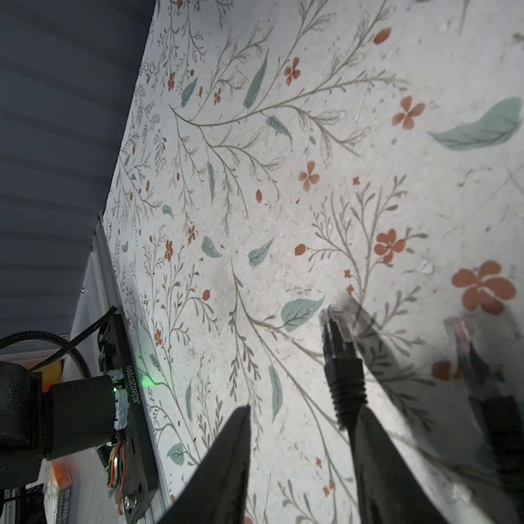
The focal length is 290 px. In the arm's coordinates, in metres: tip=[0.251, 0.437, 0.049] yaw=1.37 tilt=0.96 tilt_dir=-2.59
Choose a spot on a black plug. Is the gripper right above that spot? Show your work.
Black plug: at (341, 358)
Going straight down, the gripper lands at: (332, 410)
Gap right in the picture ≈ 0.002 m
Gap up in the picture ≈ 0.017 m
Picture right, in the arm's axes = (cos(yaw), sin(yaw)) = (cos(1.37), sin(1.37)) = (0.199, 0.980)
Picture up, in the arm's axes = (-sin(yaw), cos(yaw)) = (-0.980, 0.199)
Move = gap right × picture right + gap up × picture up = 0.002 × (0.199, 0.980) + 0.017 × (-0.980, 0.199) = (-0.016, 0.005) m
Goal = tip + move = (0.251, 0.437) + (-0.016, 0.005) = (0.235, 0.442) m
Distance to move = √((-0.016)² + 0.005²) = 0.017 m
Lined up (within 0.02 m)? 0.017 < 0.02, so yes
